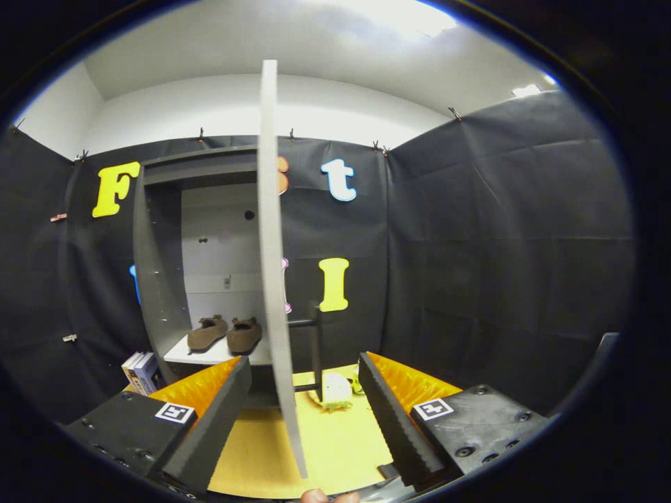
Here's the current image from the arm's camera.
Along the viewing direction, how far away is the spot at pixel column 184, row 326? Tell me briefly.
Around 62.4 cm.

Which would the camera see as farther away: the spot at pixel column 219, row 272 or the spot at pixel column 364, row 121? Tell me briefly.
The spot at pixel column 364, row 121, I'd say.

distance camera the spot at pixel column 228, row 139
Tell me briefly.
It's about 88.9 cm away.

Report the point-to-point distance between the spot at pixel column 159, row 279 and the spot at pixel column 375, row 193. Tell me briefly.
112.5 cm or so.

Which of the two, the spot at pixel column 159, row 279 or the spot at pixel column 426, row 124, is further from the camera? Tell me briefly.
I think the spot at pixel column 426, row 124.

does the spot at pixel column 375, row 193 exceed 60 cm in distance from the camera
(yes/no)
Yes

